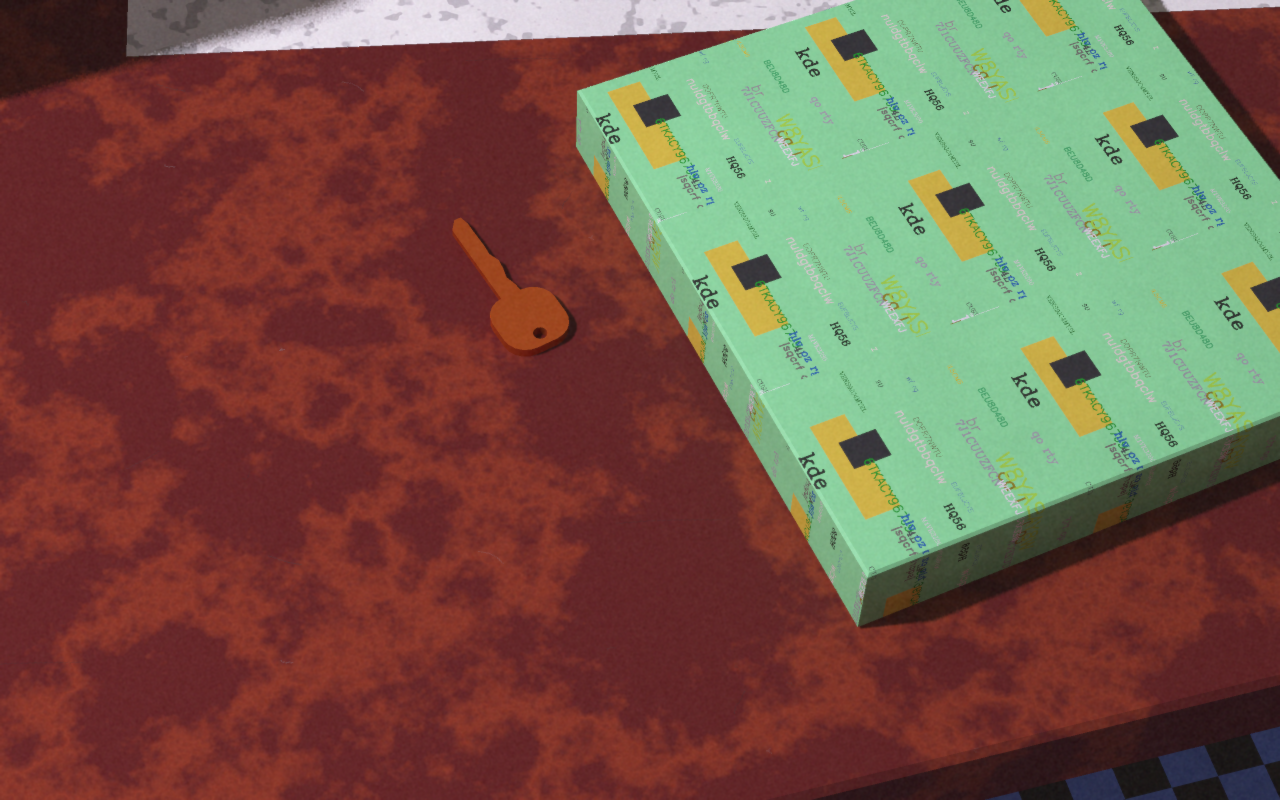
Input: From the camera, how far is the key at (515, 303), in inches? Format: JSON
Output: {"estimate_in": 29.2}
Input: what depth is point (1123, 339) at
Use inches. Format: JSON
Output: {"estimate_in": 28.1}
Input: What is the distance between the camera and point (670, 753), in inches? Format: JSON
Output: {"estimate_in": 26.2}
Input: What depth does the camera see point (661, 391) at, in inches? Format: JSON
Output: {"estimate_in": 28.8}
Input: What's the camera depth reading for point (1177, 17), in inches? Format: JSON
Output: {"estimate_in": 32.2}
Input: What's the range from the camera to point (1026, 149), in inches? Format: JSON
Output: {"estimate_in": 29.5}
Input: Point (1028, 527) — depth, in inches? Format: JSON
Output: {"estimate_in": 27.0}
